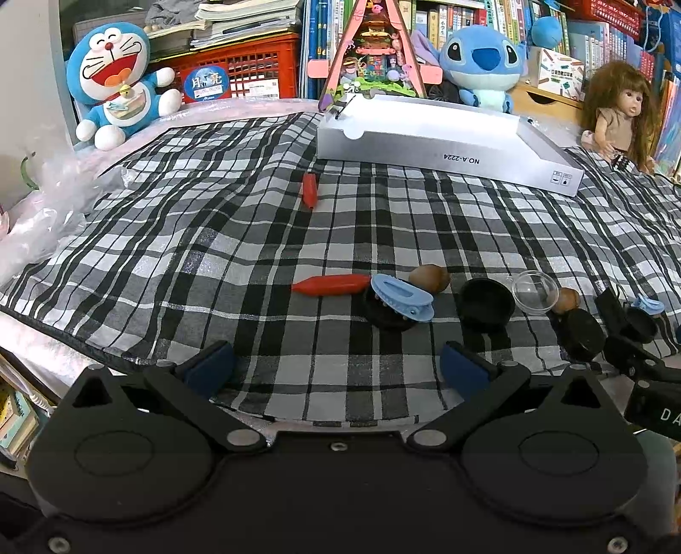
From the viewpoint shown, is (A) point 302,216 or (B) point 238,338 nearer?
(B) point 238,338

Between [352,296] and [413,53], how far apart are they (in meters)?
0.43

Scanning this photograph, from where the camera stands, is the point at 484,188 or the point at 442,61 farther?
the point at 442,61

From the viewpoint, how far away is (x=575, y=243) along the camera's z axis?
21.8 centimetres

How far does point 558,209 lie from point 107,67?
2.250 feet

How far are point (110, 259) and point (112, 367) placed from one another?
10.6cm

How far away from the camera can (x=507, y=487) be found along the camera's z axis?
0.134 feet

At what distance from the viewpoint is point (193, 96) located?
0.55 meters

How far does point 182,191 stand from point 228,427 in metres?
0.26

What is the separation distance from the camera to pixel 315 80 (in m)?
0.53

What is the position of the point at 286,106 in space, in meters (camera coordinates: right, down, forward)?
(-0.091, -0.281, 0.498)

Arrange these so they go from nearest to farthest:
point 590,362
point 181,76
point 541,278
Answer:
1. point 590,362
2. point 541,278
3. point 181,76

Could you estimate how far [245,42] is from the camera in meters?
0.47

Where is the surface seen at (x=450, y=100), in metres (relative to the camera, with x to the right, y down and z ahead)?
(0.213, -0.317, 0.515)

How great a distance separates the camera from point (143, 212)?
0.25m

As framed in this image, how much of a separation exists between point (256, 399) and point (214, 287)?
7.4 cm

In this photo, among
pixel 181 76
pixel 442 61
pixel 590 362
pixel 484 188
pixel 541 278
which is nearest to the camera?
pixel 590 362

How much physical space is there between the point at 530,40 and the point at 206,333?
2.566 feet

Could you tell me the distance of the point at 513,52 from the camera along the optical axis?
0.38m

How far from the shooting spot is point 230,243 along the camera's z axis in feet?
0.68

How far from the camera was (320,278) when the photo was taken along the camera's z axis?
7.10 inches

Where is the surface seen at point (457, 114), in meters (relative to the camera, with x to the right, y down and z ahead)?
(0.193, -0.248, 0.445)

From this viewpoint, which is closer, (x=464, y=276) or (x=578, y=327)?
(x=578, y=327)
